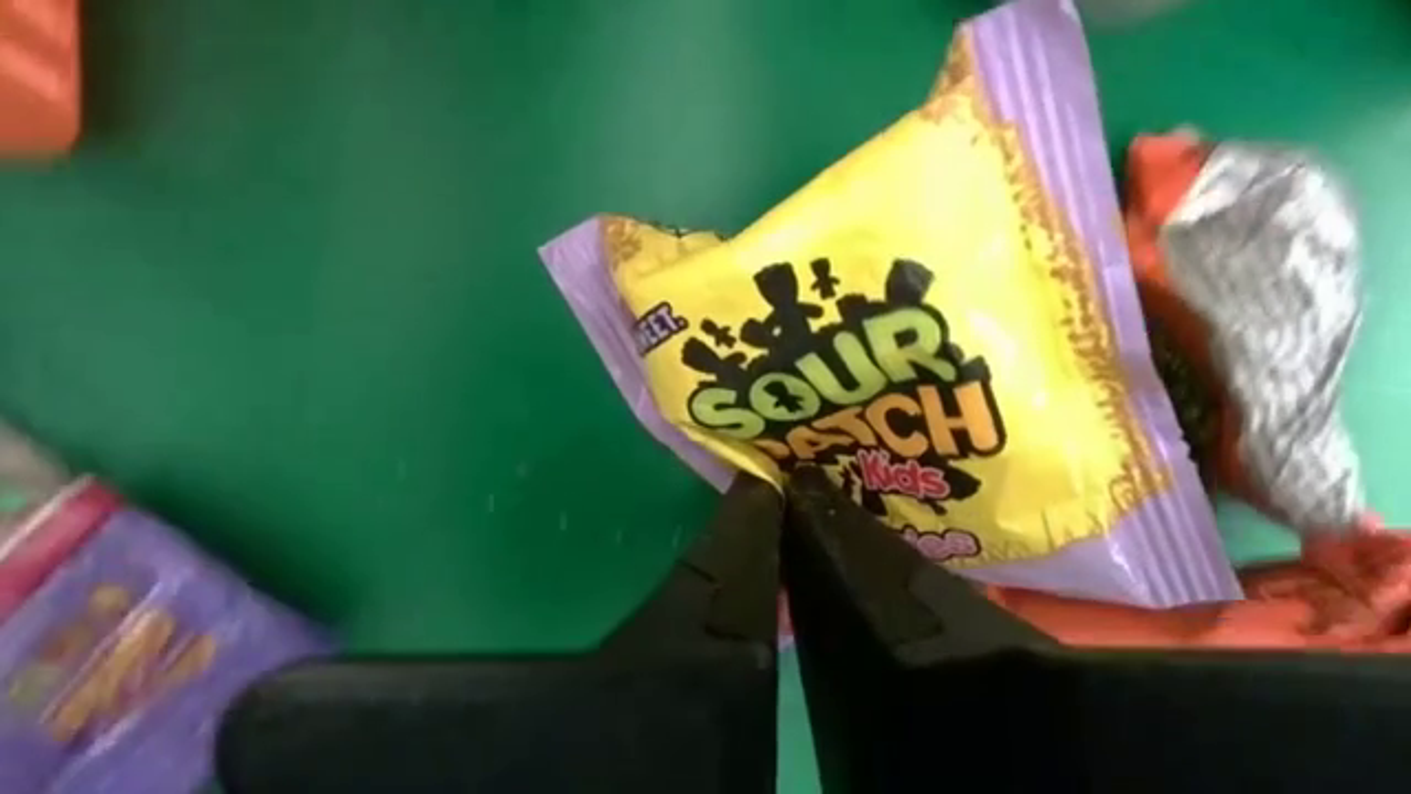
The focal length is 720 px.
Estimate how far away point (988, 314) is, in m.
0.084
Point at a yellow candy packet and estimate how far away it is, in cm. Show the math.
Pixel: (894, 342)
Edge pixels: (678, 425), (1134, 297)
Apparent span = √((1134 − 678)² + (425 − 297)²) = 474 px
Real span ≈ 6.1 cm
Depth = focal length × real span / apparent span = 720 × 6.1 / 474 = 9.3 cm
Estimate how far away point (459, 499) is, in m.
0.101
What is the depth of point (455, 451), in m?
0.100
